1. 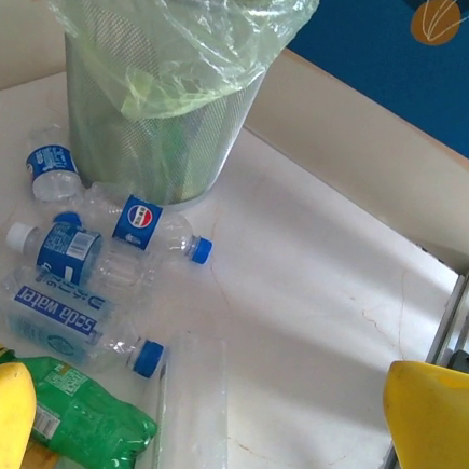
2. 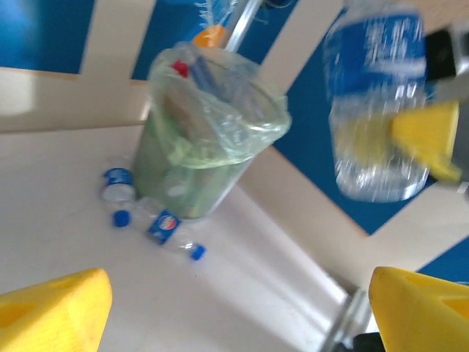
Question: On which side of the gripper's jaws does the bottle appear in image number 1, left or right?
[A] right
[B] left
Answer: [B] left

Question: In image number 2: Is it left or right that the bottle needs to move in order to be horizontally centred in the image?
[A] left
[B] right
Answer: [A] left

